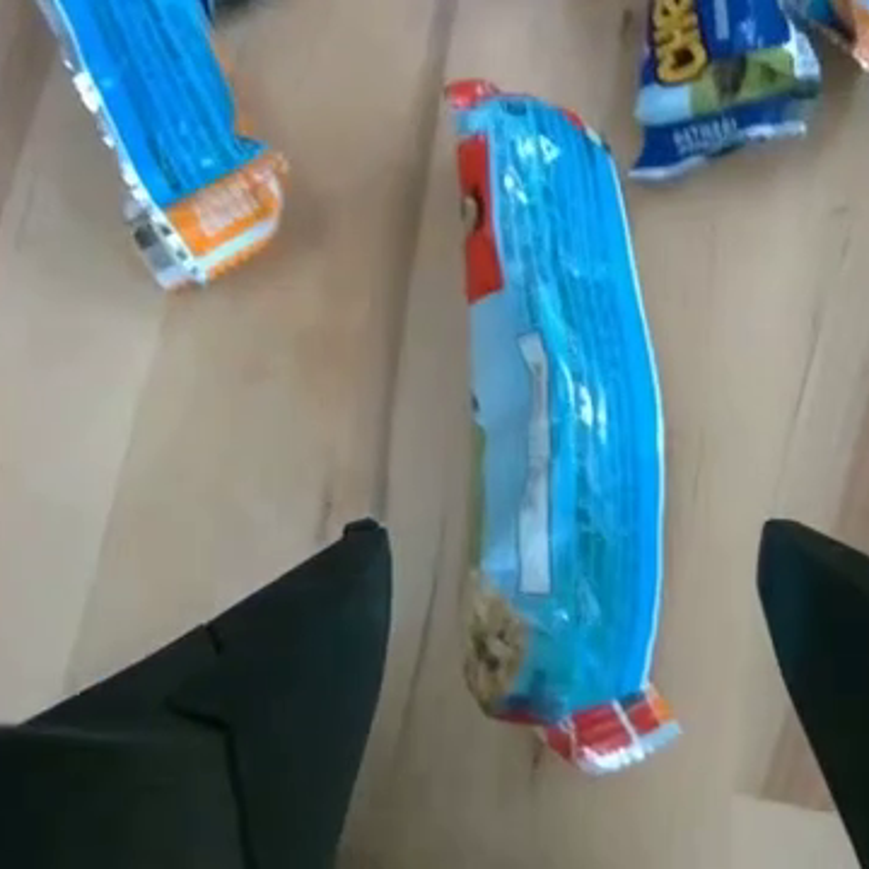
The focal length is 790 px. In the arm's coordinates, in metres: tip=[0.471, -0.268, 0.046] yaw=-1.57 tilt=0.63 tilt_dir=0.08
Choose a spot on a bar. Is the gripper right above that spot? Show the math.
Bar: at (561, 435)
Spot straight below the gripper: (589, 576)
Offset right in the image ~ -0.005 m
Offset up in the image ~ 0.024 m
Image right, in the arm's axes = (cos(yaw), sin(yaw)) = (cos(-1.57), sin(-1.57)) = (0.001, -1.000)
Image up, in the arm's axes = (-sin(yaw), cos(yaw)) = (1.000, 0.001)
Move = offset right * image right + offset up * image up = -0.005 * (0.001, -1.000) + 0.024 * (1.000, 0.001) = (0.024, 0.005) m
Target = tip + move = (0.471, -0.268) + (0.024, 0.005) = (0.495, -0.263) m
Length of the move = sqrt(0.024**2 + 0.005**2) = 0.025 m
Lined up (within 0.02 m)? 0.025 >= 0.02, so no
